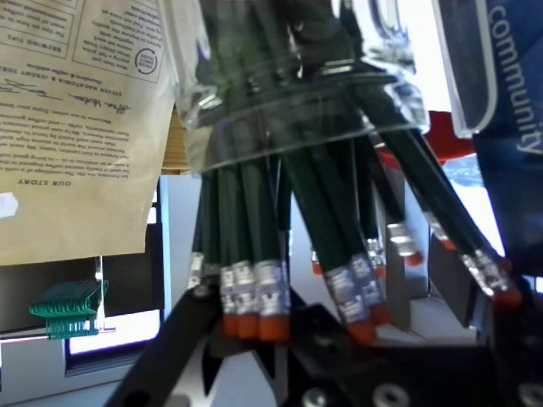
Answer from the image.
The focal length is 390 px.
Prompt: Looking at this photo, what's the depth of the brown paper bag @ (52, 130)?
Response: 0.6 ft.

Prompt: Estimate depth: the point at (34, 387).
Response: 12.1 ft.

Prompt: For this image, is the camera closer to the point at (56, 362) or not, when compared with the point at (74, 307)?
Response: No.

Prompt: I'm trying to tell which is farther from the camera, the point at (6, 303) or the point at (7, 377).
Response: The point at (7, 377).

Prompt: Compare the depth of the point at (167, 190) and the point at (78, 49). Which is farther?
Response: The point at (167, 190).

